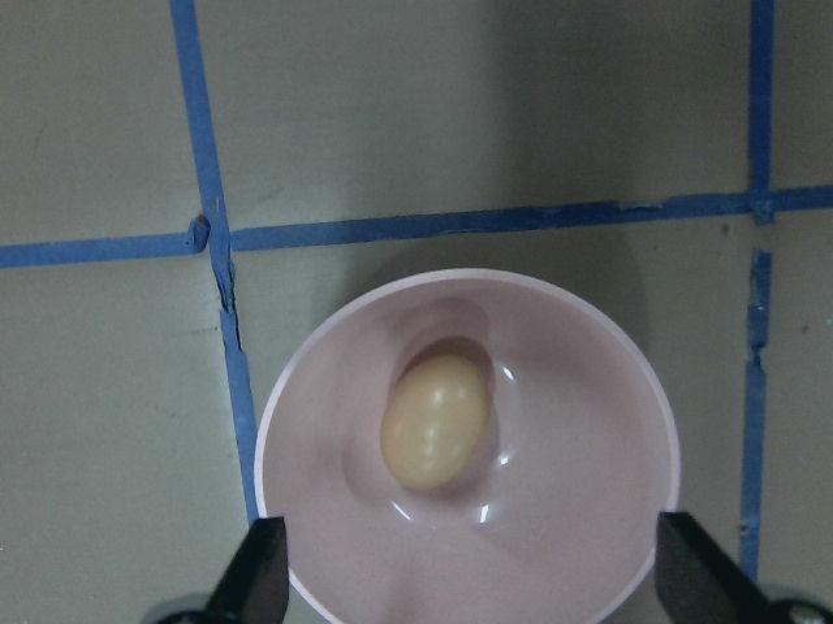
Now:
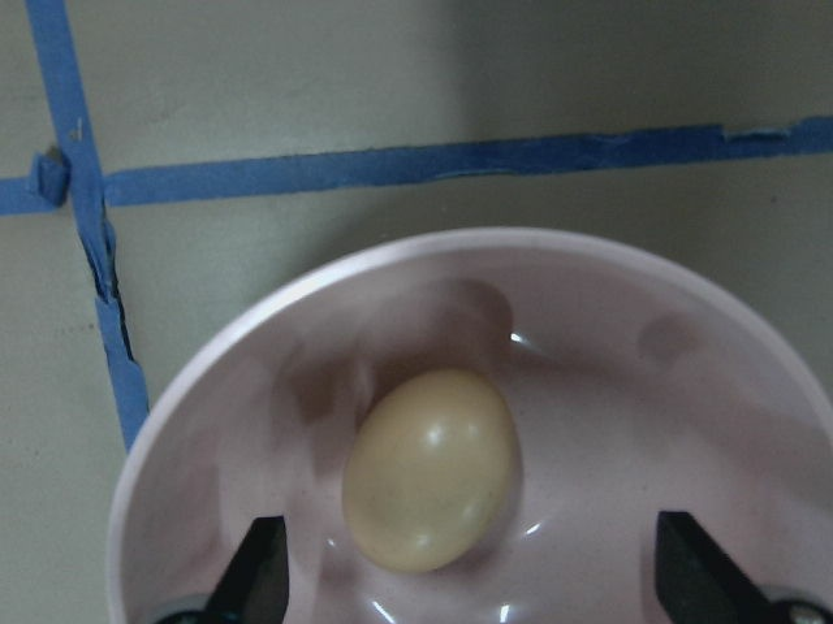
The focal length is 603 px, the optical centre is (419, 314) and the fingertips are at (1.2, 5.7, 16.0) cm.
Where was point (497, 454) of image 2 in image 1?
[477, 411]
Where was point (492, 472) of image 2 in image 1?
[472, 420]
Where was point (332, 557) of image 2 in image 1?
[373, 477]
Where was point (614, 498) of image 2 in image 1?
[549, 441]
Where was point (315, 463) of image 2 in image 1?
[363, 416]
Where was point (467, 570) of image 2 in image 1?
[460, 487]
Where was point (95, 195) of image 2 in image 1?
[224, 244]
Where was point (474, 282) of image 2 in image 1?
[462, 300]
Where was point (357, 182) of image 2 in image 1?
[388, 237]
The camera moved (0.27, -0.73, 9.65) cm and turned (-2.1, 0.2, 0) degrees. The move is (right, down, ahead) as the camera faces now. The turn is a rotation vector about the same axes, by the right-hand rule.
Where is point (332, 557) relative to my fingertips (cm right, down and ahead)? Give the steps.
Same point in image 1: (373, 477)
Lens distortion: small
With the camera's turn undone = (373, 477) rotated by (2.1, -0.2, 0) degrees = (371, 454)
Disparity in y = 454 - 557 = -103 px
Pixels from centre = 454 - 314 = 140 px
Depth = (focal length * move down - pixels from centre * move ahead) / disparity = (603 * (-0.73) - 140 * 9.65) / (-103) = (-440.19 - 1351) / (-103) = -1791.19 / (-103) = 17.4 cm
Right of the camera = (x - centre x) * depth / focal length = (332 - 419) * 17.4 / 603 = -2.5 cm
Down from the camera = (y - centre y) * depth / focal length = (557 - 314) * 17.4 / 603 = 7.0 cm
From the fingertips = (right, down, depth) - fingertips = (-2.5, 7.0, 17.4) - (1.2, 5.7, 16.0) = (-3.7, 1.3, 1.4) cm
If I closed now, would that point be between the fingertips? maybe
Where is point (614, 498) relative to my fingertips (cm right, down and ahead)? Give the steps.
Same point in image 1: (549, 441)
Lens distortion: small
With the camera's turn undone = (549, 441) rotated by (2.1, -0.2, 0) degrees = (546, 418)
Disparity in y = 418 - 498 = -80 px
Pixels from centre = 418 - 314 = 104 px
Depth = (focal length * move down - pixels from centre * move ahead) / disparity = (603 * (-0.73) - 104 * 9.65) / (-80) = (-440.19 - 1003.6) / (-80) = -1443.79 / (-80) = 18.0 cm
Right of the camera = (x - centre x) * depth / focal length = (614 - 419) * 18.0 / 603 = 5.8 cm
Down from the camera = (y - centre y) * depth / focal length = (498 - 314) * 18.0 / 603 = 5.5 cm
From the fingertips = (right, down, depth) - fingertips = (5.8, 5.5, 18.0) - (1.2, 5.7, 16.0) = (4.6, -0.2, 2.0) cm
If I closed now, would that point be between the fingertips? no
